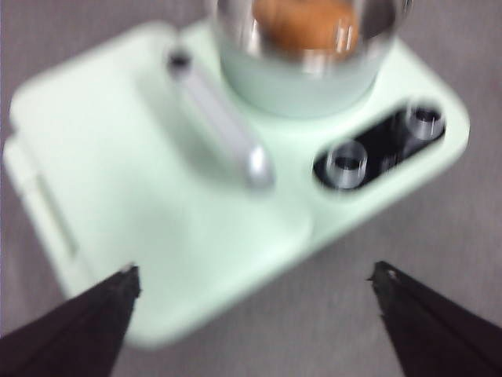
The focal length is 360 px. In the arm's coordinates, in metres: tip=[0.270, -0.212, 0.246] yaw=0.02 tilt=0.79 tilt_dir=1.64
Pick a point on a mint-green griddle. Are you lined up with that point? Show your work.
Mint-green griddle: at (122, 180)
Going straight down, the gripper lands at: (270, 322)
Gap right in the picture ≈ -0.112 m
Gap up in the picture ≈ 0.098 m
Picture right, in the arm's axes = (cos(yaw), sin(yaw)) = (cos(0.02), sin(0.02)) = (1.000, 0.020)
Picture up, in the arm's axes = (-sin(yaw), cos(yaw)) = (-0.020, 1.000)
Move = gap right × picture right + gap up × picture up = -0.112 × (1.000, 0.020) + 0.098 × (-0.020, 1.000) = (-0.114, 0.096) m
Target = tip + move = (0.270, -0.212) + (-0.114, 0.096) = (0.156, -0.116) m
Distance to move = √((-0.114)² + 0.096²) = 0.149 m
Lined up (within 0.02 m)? 0.149 ≥ 0.02, so no
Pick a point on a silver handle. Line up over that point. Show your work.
Silver handle: at (243, 147)
Going straight down, the gripper lands at: (270, 322)
Gap right in the picture ≈ -0.014 m
Gap up in the picture ≈ 0.102 m
Picture right, in the arm's axes = (cos(yaw), sin(yaw)) = (cos(0.02), sin(0.02)) = (1.000, 0.020)
Picture up, in the arm's axes = (-sin(yaw), cos(yaw)) = (-0.020, 1.000)
Move = gap right × picture right + gap up × picture up = -0.014 × (1.000, 0.020) + 0.102 × (-0.020, 1.000) = (-0.016, 0.102) m
Target = tip + move = (0.270, -0.212) + (-0.016, 0.102) = (0.254, -0.110) m
Distance to move = √((-0.016)² + 0.102²) = 0.103 m
Lined up to begin with (within 0.02 m)? 0.103 ≥ 0.02, so no
